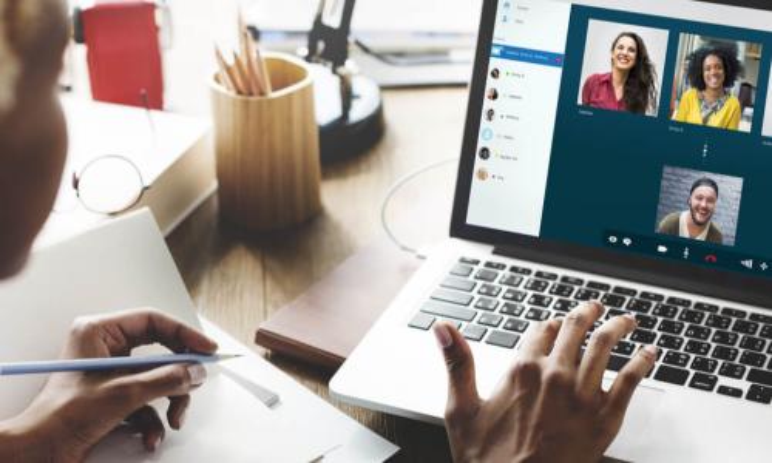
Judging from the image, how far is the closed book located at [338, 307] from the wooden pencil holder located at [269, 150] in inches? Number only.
4.6
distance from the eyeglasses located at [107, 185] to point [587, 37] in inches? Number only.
11.9
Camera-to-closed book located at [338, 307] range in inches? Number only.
38.8
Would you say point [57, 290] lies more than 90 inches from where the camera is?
no
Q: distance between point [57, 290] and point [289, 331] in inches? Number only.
5.2
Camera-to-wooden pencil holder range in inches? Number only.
41.0
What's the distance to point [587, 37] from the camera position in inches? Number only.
37.6
